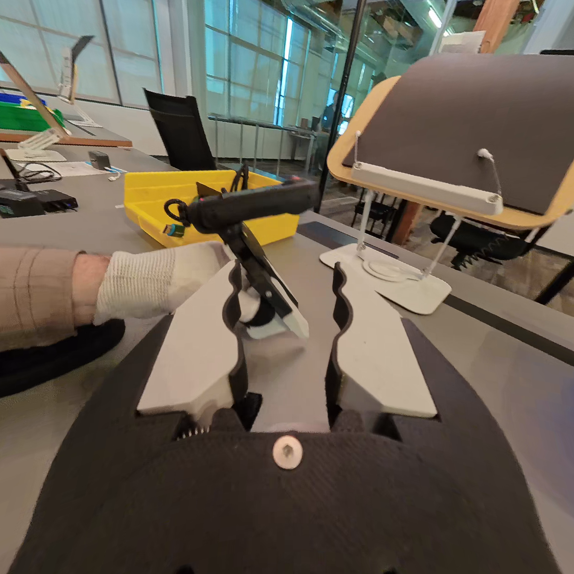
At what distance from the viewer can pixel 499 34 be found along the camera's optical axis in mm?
1757

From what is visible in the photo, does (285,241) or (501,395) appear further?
(285,241)

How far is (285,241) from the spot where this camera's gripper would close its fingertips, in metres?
0.402

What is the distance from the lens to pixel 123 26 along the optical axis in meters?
3.604

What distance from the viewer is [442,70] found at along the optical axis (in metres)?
0.434

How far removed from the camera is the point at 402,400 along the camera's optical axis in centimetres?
6.4

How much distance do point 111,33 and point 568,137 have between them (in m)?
5.638

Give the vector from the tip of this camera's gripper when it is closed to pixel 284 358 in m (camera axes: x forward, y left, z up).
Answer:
(0.121, 0.003, -0.096)

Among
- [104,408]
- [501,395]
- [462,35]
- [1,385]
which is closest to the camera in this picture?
[104,408]

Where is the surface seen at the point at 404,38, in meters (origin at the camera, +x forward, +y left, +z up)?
(3.774, -1.848, 3.900)

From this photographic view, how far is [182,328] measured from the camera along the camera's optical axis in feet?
0.279

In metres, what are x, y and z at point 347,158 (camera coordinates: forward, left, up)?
(0.421, -0.106, 0.224)

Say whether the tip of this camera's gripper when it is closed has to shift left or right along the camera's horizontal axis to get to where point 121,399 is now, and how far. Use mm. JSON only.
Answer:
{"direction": "left", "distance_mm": 44}

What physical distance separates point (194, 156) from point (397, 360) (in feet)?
4.612

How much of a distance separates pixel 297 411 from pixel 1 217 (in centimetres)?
79.7

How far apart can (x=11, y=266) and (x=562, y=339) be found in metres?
0.682

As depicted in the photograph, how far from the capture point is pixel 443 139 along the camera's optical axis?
0.374 metres

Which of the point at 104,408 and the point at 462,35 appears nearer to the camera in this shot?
the point at 104,408

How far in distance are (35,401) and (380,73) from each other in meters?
6.065

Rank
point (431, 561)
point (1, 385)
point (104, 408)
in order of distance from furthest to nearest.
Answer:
1. point (1, 385)
2. point (104, 408)
3. point (431, 561)

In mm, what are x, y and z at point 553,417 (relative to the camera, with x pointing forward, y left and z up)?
(259, -286, -140)

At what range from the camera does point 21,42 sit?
3.051 meters

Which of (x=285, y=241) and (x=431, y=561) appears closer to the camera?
(x=431, y=561)

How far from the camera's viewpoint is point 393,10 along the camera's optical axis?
3178 mm

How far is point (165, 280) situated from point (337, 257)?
363 millimetres

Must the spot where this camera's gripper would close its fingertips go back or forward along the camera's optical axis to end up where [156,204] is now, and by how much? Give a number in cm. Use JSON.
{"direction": "forward", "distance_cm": 33.3}

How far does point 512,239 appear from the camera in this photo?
58.95 inches
